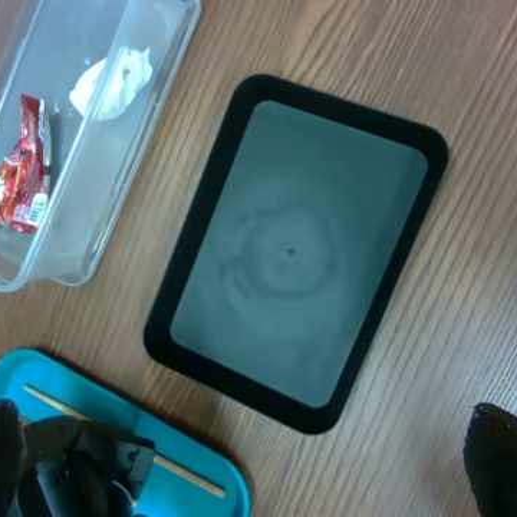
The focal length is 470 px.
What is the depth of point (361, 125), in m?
0.413
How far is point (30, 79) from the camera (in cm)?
49.1
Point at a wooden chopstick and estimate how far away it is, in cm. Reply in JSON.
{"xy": [185, 473], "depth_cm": 45.4}
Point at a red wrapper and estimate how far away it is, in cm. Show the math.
Location: (13, 198)
Edge pixels: (4, 225), (45, 121)
Size in the image = √((45 − 4)² + (225 − 121)²) = 112 px
Actual size ≈ 11.1 cm
Distance from the camera = focal length × actual size ÷ size in the image = 470 × 11.1 ÷ 112 = 46.6 cm
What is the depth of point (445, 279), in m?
0.400
